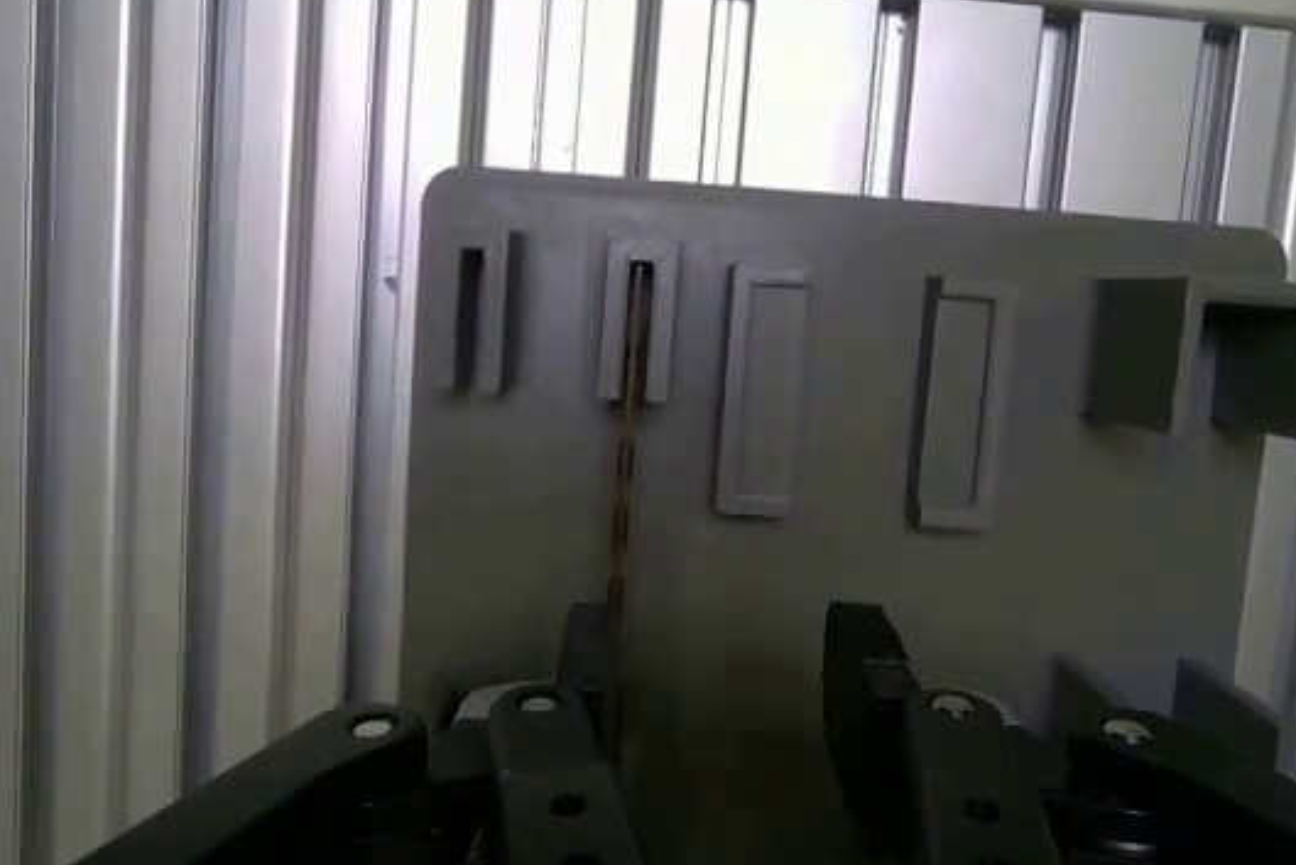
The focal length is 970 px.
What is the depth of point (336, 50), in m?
0.227
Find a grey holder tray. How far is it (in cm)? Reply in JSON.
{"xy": [971, 420], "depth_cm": 22.4}
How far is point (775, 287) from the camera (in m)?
0.220
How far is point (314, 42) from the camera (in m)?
0.227
